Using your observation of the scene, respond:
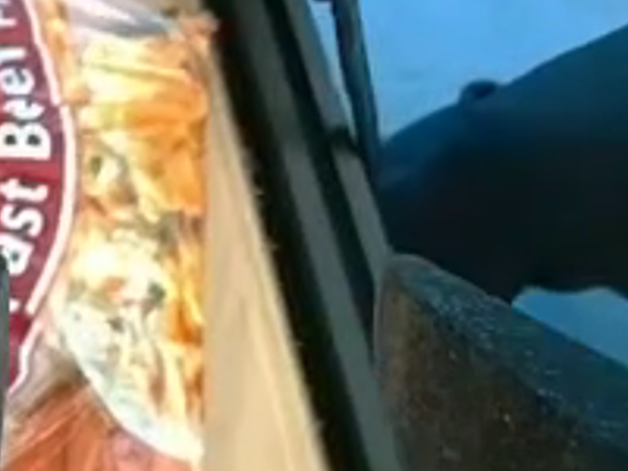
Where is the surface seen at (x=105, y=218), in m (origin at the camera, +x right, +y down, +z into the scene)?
(-0.033, -0.003, 0.157)

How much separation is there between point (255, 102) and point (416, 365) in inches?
5.46

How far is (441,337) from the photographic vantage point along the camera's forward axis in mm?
94

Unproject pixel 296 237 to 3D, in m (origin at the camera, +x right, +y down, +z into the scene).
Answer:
(-0.005, 0.000, 0.220)

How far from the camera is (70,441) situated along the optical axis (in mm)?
140

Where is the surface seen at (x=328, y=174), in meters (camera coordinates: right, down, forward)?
(0.002, -0.014, 0.229)

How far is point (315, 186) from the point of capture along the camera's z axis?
0.739 ft

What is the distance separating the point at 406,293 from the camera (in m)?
0.103

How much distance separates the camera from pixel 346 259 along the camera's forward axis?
8.71 inches

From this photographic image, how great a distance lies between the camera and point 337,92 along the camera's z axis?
0.236 meters

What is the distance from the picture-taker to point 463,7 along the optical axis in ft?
4.584

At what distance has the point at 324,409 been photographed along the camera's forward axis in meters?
0.210

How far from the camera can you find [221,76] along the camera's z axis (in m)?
0.232
